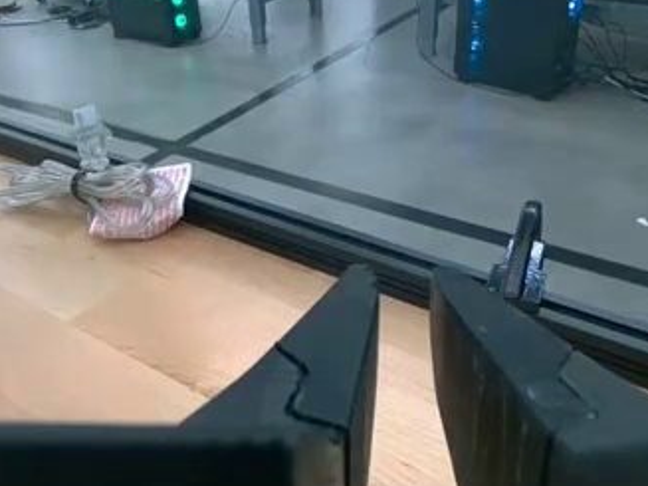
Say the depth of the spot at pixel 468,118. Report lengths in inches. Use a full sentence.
The picture puts the spot at pixel 468,118 at a depth of 88 inches.
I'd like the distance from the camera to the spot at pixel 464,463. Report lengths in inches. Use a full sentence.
From the lens, the spot at pixel 464,463 is about 3 inches away.
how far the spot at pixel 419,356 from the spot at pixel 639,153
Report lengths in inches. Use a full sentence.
Measured point to point, the spot at pixel 419,356 and the spot at pixel 639,153 are 77 inches apart.
